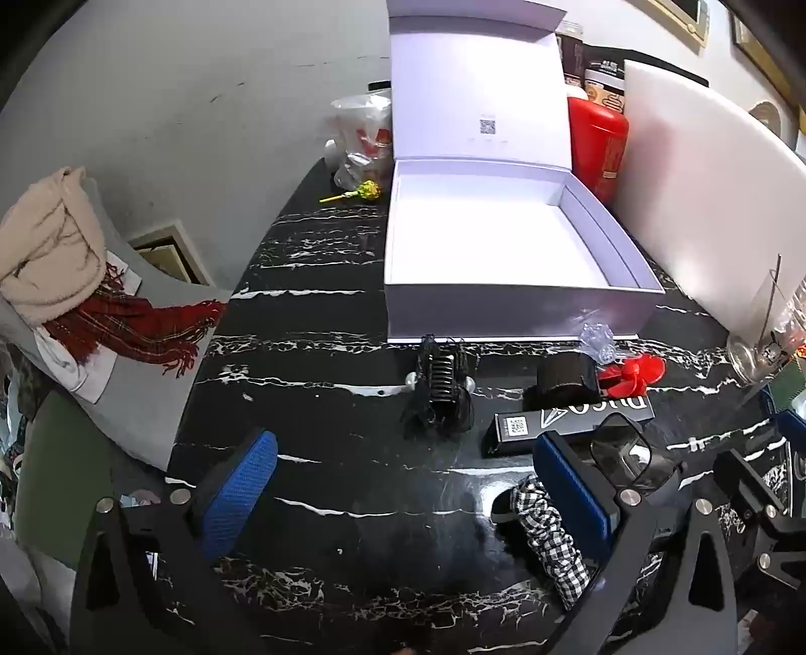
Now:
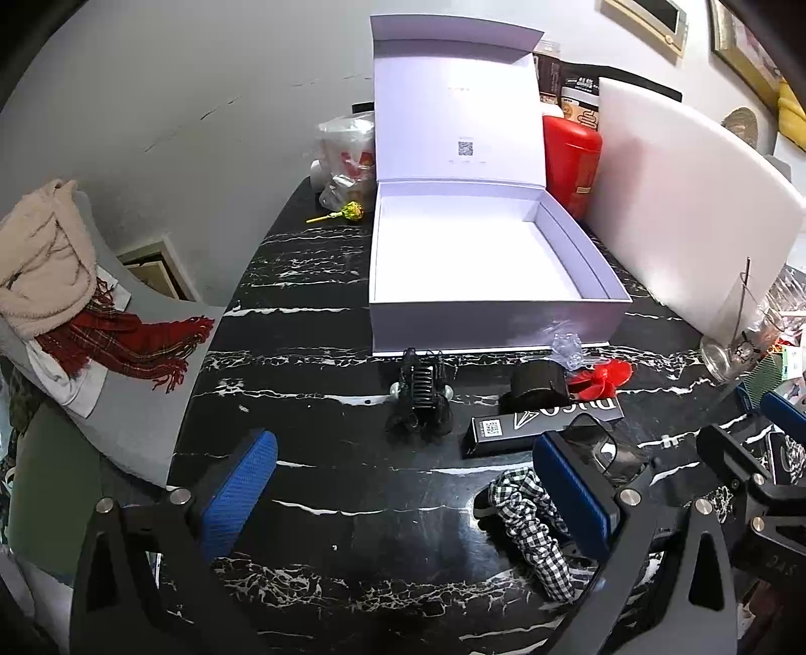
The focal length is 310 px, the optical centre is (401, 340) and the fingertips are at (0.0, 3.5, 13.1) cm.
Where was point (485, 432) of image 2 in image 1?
[509, 430]
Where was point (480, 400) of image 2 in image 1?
[503, 394]
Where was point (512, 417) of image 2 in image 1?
[538, 415]
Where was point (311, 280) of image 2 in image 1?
[324, 261]
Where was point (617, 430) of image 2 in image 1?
[646, 431]
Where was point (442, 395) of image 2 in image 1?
[462, 388]
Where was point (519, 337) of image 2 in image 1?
[546, 326]
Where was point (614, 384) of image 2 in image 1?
[645, 381]
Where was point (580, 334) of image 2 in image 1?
[611, 325]
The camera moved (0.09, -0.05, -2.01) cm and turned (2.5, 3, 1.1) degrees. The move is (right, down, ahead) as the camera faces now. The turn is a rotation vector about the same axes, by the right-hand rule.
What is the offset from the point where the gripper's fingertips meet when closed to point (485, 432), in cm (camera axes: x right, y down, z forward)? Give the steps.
In image 1: (509, 430)
Lens distortion: small
Corrected for the turn = (509, 430) rotated by (-2.5, -3, -1.1) degrees = (494, 441)
Shift in x = 494 - 485 = 9 px, too small to triangulate
Depth by eye ≈ 18.2 cm
Right of the camera ≈ 5.2 cm
Down from the camera ≈ 5.7 cm
From the fingertips = (right, down, depth) - fingertips = (5.2, 5.7, 18.2) - (0.0, 3.5, 13.1) = (5.2, 2.2, 5.1) cm
If I closed now, would that point be between the fingertips? no
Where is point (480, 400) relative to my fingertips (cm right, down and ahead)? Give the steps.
In image 1: (503, 394)
Lens distortion: small
Corrected for the turn = (503, 394) rotated by (-2.5, -3, -1.1) degrees = (487, 405)
Shift in x = 487 - 480 = 7 px, too small to triangulate
Depth by eye ≈ 22.4 cm
Right of the camera ≈ 5.9 cm
Down from the camera ≈ 4.5 cm
From the fingertips = (right, down, depth) - fingertips = (5.9, 4.5, 22.4) - (0.0, 3.5, 13.1) = (5.9, 1.0, 9.3) cm
If I closed now, would that point be between the fingertips? no
